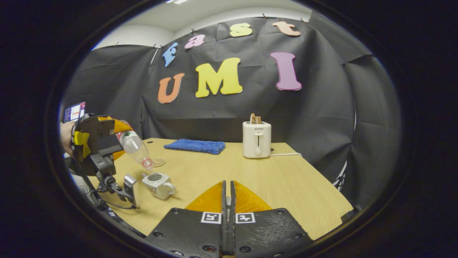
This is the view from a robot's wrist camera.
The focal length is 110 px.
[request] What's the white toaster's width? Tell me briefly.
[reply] Something like 4.6 inches.
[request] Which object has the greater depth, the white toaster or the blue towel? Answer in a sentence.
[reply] That's the blue towel.
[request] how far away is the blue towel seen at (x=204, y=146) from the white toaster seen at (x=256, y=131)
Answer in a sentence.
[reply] I get 12.0 inches.
